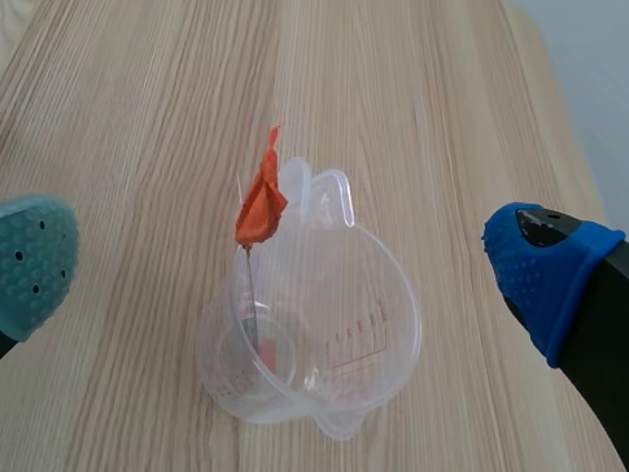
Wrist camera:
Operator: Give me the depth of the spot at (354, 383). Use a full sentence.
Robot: The distance from the camera to the spot at (354, 383) is 9.6 inches.
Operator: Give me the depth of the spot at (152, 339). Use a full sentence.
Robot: The distance from the camera to the spot at (152, 339) is 10.6 inches.
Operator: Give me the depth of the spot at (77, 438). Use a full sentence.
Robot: The distance from the camera to the spot at (77, 438) is 9.3 inches.
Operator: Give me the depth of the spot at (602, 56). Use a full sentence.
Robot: The distance from the camera to the spot at (602, 56) is 32.7 inches.
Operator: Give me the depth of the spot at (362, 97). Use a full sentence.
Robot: The distance from the camera to the spot at (362, 97) is 17.4 inches.
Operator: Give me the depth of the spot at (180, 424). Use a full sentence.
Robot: The distance from the camera to the spot at (180, 424) is 10.2 inches.
